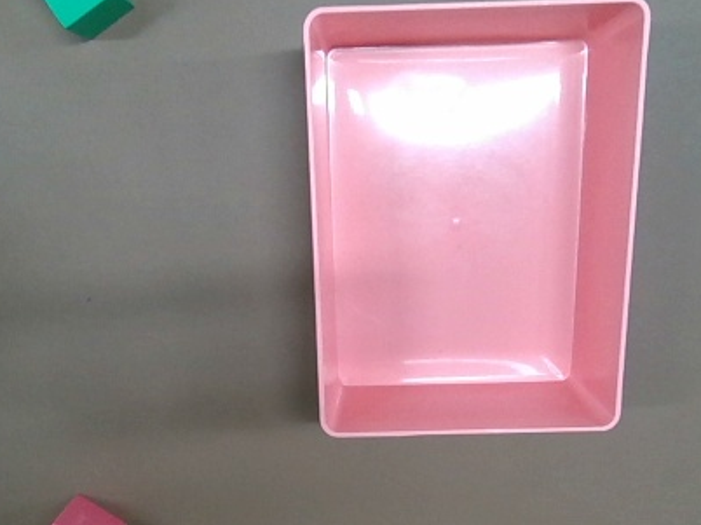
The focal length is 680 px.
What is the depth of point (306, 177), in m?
0.59
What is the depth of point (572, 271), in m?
0.61
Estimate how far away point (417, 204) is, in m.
0.60
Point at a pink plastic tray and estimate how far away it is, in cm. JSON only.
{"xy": [476, 126], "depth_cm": 57.7}
